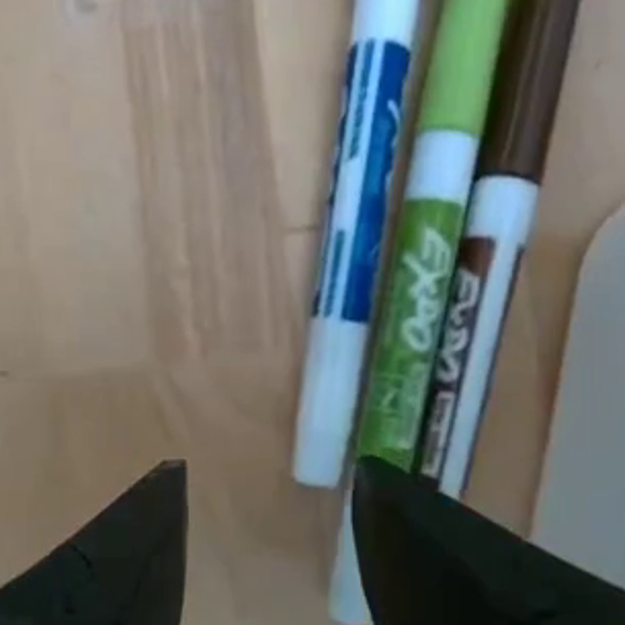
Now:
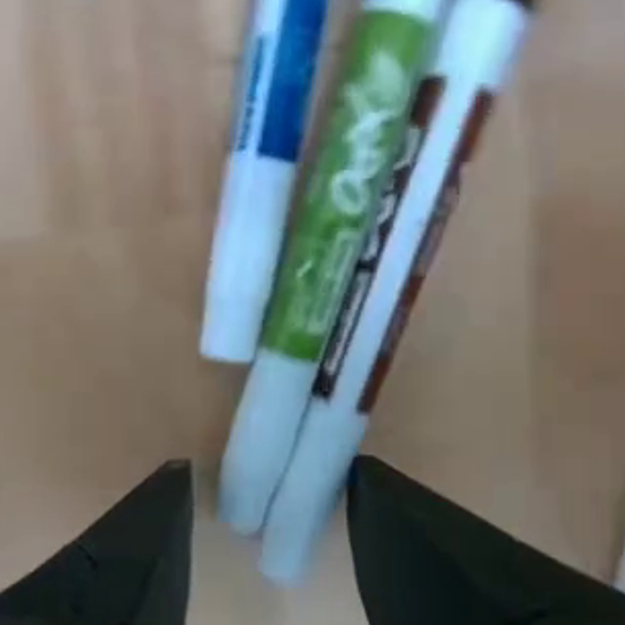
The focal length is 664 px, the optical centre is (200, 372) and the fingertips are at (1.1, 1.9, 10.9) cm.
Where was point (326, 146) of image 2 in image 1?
[393, 301]
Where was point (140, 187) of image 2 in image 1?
[227, 328]
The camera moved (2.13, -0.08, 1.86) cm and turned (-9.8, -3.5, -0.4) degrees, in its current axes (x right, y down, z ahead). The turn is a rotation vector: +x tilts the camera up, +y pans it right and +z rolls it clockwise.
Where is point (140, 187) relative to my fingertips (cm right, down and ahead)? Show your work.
In image 1: (227, 328)
Lens distortion: small
Corrected for the turn = (227, 328) rotated by (9.8, 3.5, 0.4) degrees = (270, 211)
Shift in x = 270 - 140 = 130 px
Pixels from centre = 270 - 200 = 70 px
Depth = (focal length · move right - pixels from centre · move ahead) / shift = (664 · 2.13 - 70 · 1.86) / 130 = (1414.32 - 130.2) / 130 = 1284.12 / 130 = 9.9 cm
Right of the camera = (x - centre x) · depth / focal length = (140 - 200) · 9.9 / 664 = -0.9 cm
Down from the camera = (y - centre y) · depth / focal length = (187 - 372) · 9.9 / 664 = -2.8 cm
Offset = (right, down, depth) - fingertips = (-0.9, -2.8, 9.9) - (1.1, 1.9, 10.9) = (-2.0, -4.7, -1.0) cm
Between the fingers? no
